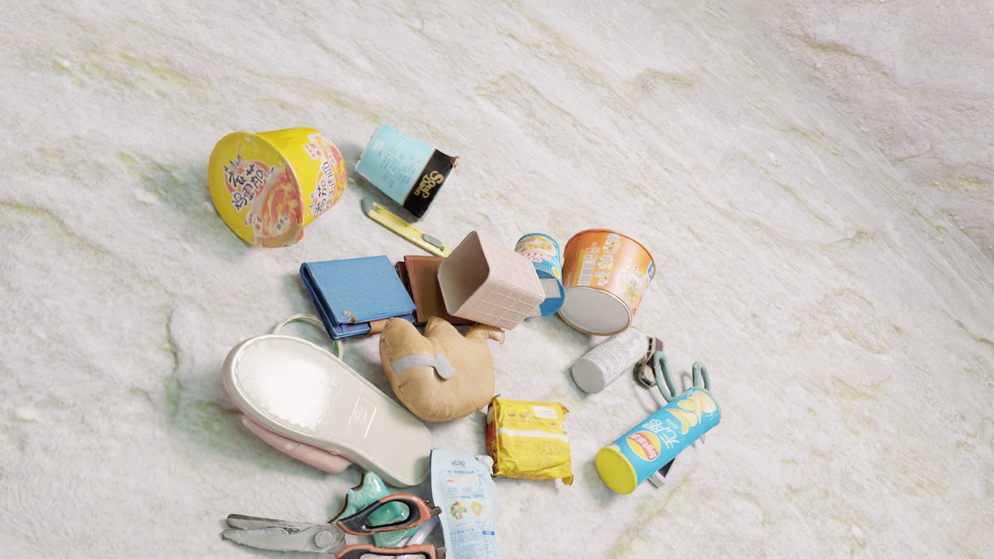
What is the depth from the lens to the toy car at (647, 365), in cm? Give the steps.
Opposite edges: (653, 337), (642, 386)
Real size across the view ≈ 8.3 cm
Apparent size = sqrt((653 - 642)^2 + (386 - 337)^2) = 50 px
Focal length ≈ 710 px
Depth = focal length * real size / apparent size = 710 * 8.3 / 50 = 117.9 cm
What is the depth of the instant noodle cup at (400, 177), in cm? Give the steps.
Opposite edges: (366, 145), (440, 190)
Real size across the view ≈ 12.3 cm
Apparent size = sqrt((440 - 366)^2 + (190 - 145)^2) = 87 px
Depth = focal length * real size / apparent size = 710 * 12.3 / 87 = 100.4 cm
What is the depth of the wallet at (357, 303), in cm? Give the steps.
Opposite edges: (311, 299), (412, 299)
Real size across the view ≈ 12.6 cm
Apparent size = 412 - 311 = 101 px
Depth = focal length * real size / apparent size = 710 * 12.6 / 101 = 88.6 cm
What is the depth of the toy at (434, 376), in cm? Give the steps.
Opposite edges: (378, 341), (503, 341)
Real size across the view ≈ 15.8 cm
Apparent size = 503 - 378 = 125 px
Depth = focal length * real size / apparent size = 710 * 15.8 / 125 = 89.7 cm
